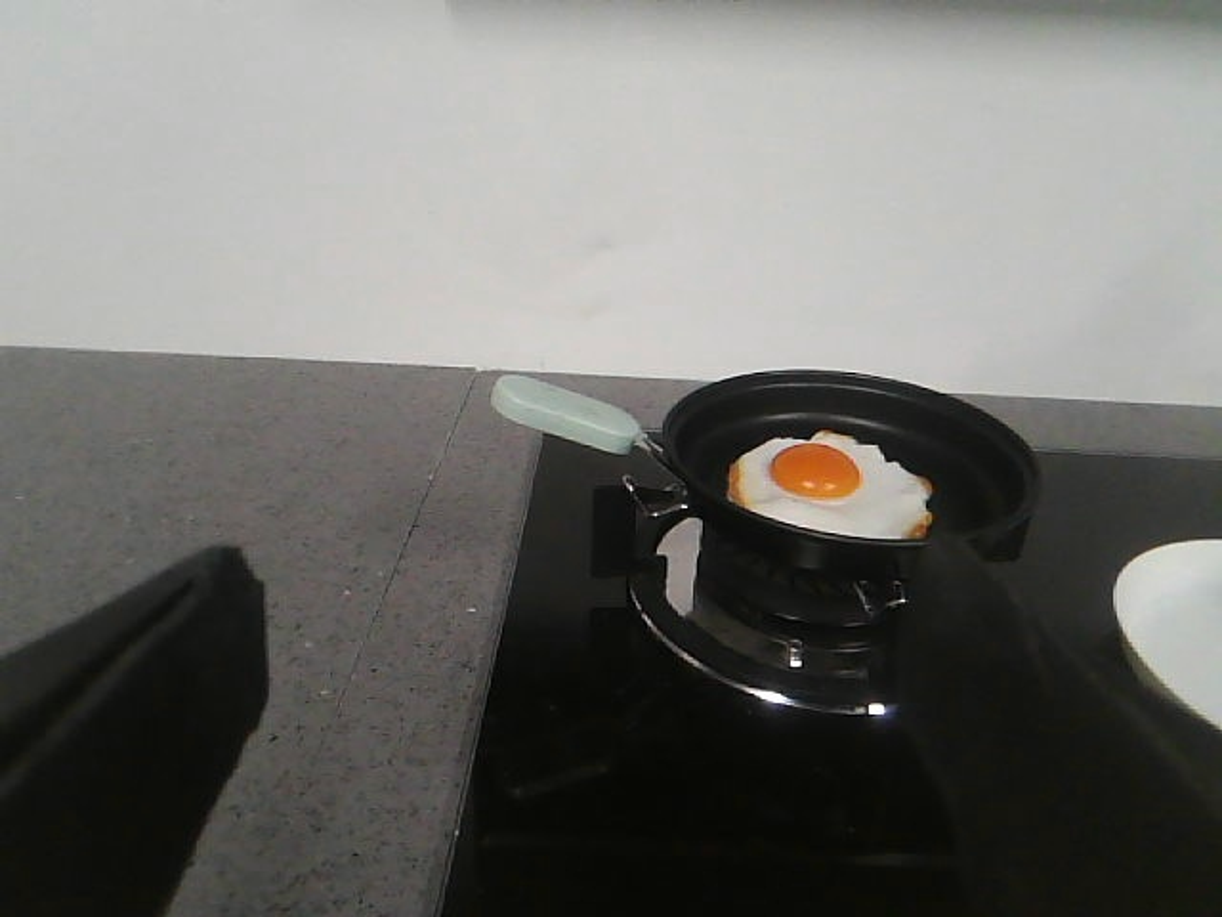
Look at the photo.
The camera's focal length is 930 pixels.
> I'm about to grab the orange yolk at (812, 469). How wide is it? No need to be exact. Don't use digits.
Four centimetres.
